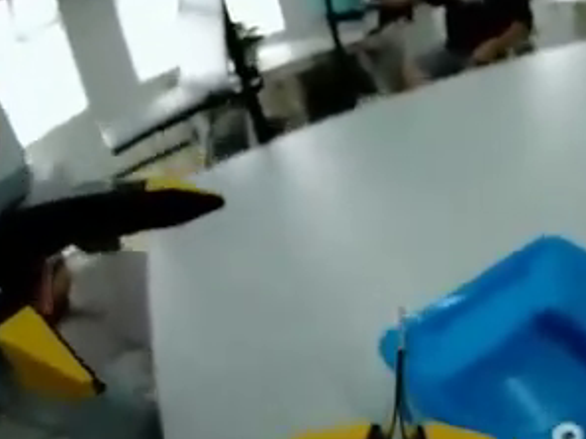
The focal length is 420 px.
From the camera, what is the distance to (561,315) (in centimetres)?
21.1

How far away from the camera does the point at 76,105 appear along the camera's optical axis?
3733 millimetres

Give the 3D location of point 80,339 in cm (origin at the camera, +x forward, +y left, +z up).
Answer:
(80.7, 47.4, -25.0)

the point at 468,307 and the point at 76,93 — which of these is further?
the point at 76,93

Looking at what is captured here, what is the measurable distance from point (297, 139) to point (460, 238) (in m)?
0.429

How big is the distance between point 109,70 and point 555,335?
4295 mm

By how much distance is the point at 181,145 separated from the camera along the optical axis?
13.527 feet

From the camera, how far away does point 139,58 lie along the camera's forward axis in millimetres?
3715

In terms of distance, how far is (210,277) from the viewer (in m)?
0.407

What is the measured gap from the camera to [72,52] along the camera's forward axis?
3533 millimetres

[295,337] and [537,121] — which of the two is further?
[537,121]

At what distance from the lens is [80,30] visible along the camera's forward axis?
3.475 m

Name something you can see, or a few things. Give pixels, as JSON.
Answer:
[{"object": "tweezers", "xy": [400, 384]}]

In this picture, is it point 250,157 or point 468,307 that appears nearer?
point 468,307

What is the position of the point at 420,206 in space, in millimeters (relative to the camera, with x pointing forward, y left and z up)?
(391, -122, 12)

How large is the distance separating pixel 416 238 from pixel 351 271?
0.214 feet

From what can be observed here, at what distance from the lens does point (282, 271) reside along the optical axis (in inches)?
14.75

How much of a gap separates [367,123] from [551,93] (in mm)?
311
